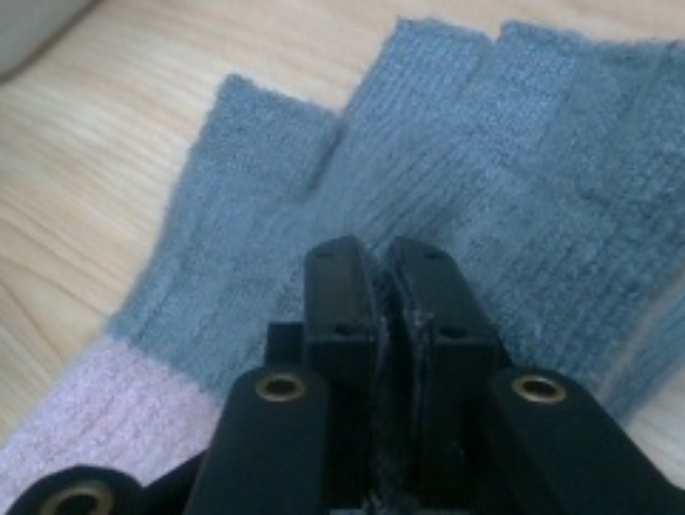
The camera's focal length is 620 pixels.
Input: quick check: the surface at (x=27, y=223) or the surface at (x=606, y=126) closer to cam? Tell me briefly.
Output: Closer: the surface at (x=606, y=126)
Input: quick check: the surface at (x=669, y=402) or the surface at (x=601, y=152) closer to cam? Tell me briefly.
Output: Closer: the surface at (x=601, y=152)
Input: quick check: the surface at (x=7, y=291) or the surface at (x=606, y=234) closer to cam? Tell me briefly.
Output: Closer: the surface at (x=606, y=234)
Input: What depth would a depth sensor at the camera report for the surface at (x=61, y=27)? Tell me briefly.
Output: The depth is 241 mm.
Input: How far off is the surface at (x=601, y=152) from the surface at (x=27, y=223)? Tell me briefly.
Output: That's roughly 175 mm.
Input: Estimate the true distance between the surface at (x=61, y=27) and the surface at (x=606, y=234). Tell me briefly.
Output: About 228 mm, straight-line.
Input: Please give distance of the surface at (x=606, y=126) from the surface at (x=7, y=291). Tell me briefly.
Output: My estimate is 172 mm.
